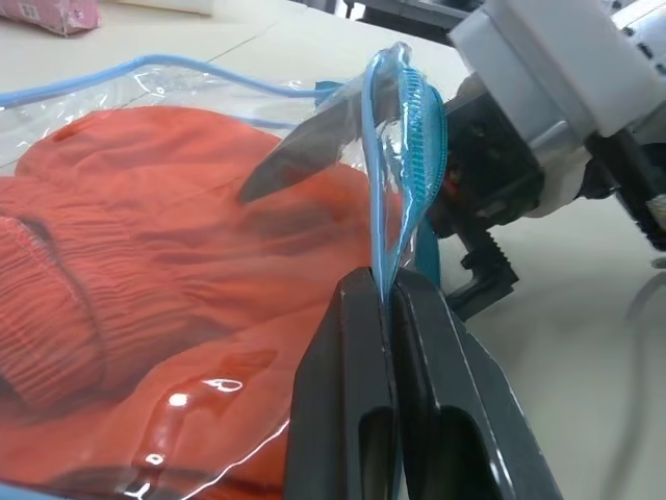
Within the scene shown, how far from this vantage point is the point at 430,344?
65mm

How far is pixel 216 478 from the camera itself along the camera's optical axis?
8.6 centimetres

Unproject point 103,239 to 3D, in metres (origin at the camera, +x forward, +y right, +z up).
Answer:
(0.136, -0.077, 0.004)

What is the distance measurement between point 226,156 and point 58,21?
12.91 inches

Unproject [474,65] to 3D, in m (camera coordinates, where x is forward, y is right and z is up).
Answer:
(0.113, 0.039, 0.052)

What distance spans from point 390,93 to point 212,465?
0.10 m

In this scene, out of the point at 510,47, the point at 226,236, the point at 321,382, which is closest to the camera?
the point at 321,382

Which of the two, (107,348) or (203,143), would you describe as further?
(203,143)

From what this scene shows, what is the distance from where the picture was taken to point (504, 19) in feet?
0.34

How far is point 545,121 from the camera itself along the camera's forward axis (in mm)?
109

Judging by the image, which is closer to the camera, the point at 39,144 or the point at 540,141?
the point at 540,141

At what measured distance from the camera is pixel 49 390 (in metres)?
0.10

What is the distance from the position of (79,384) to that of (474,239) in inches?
5.38

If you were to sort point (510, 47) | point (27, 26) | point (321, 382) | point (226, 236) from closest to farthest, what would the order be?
point (321, 382), point (510, 47), point (226, 236), point (27, 26)

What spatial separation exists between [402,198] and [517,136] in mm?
50

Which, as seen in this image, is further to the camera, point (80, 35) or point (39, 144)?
point (80, 35)

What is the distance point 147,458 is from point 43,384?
37mm

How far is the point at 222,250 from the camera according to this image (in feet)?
0.47

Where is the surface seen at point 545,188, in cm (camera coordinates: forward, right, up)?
(13.8, 7.2, 2.2)

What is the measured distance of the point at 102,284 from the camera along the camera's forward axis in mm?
121

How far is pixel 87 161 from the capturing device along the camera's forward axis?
167mm

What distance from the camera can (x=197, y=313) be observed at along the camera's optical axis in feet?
0.41

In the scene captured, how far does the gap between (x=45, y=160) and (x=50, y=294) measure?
8.2cm
